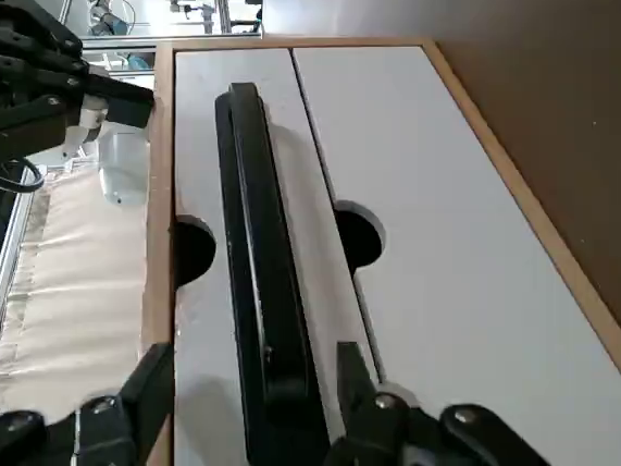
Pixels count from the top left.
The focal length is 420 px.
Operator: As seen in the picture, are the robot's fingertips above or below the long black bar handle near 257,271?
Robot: below
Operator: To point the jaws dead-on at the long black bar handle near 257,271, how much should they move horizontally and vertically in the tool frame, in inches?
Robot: right: 0.0, up: 1.2
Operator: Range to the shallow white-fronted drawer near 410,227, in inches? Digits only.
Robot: 8.4
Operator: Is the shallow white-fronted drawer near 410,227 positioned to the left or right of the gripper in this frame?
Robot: right
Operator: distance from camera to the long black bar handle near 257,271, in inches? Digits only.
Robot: 6.1
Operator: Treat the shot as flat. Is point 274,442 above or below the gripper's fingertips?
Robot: below
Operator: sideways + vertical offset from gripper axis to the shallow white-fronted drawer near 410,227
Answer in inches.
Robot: right: 2.9, up: 1.5
